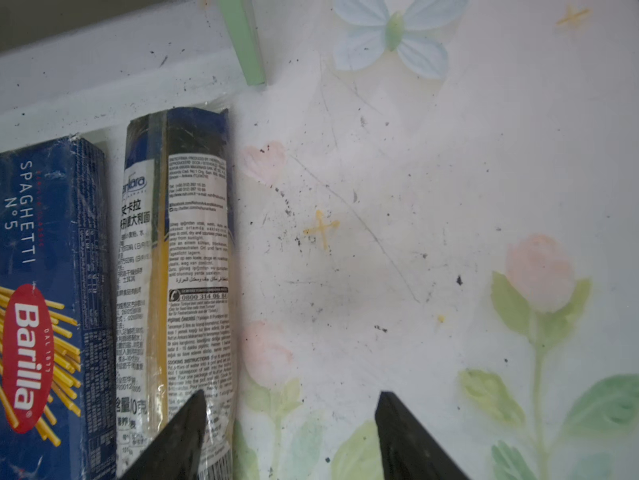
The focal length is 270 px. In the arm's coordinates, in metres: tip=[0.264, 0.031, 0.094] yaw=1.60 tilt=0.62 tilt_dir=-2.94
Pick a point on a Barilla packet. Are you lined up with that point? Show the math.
Barilla packet: pixel (48, 355)
Spot straight below the gripper: (310, 353)
Offset right in the picture ≈ -0.163 m
Offset up in the picture ≈ -0.001 m
Picture right, in the arm's axes = (cos(yaw), sin(yaw)) = (cos(1.60), sin(1.60)) = (-0.029, 1.000)
Picture up, in the arm's axes = (-sin(yaw), cos(yaw)) = (-1.000, -0.029)
Move = offset right · picture right + offset up · picture up = -0.163 · (-0.029, 1.000) + (-0.001) · (-1.000, -0.029) = (0.006, -0.163) m
New position = tip + move = (0.264, 0.031) + (0.006, -0.163) = (0.270, -0.132) m
Length of the move = √(0.006² + (-0.163)²) = 0.163 m
Lined up (within 0.02 m)? 0.163 ≥ 0.02, so no
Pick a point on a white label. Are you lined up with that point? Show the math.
White label: pixel (199, 361)
Spot straight below the gripper: (310, 353)
Offset right in the picture ≈ -0.061 m
Offset up in the picture ≈ 0.000 m
Picture right, in the arm's axes = (cos(yaw), sin(yaw)) = (cos(1.60), sin(1.60)) = (-0.029, 1.000)
Picture up, in the arm's axes = (-sin(yaw), cos(yaw)) = (-1.000, -0.029)
Move = offset right · picture right + offset up · picture up = -0.061 · (-0.029, 1.000) + 0.000 · (-1.000, -0.029) = (0.002, -0.061) m
New position = tip + move = (0.264, 0.031) + (0.002, -0.061) = (0.266, -0.030) m
Length of the move = √(0.002² + (-0.061)²) = 0.061 m
Lined up (within 0.02 m)? 0.061 ≥ 0.02, so no
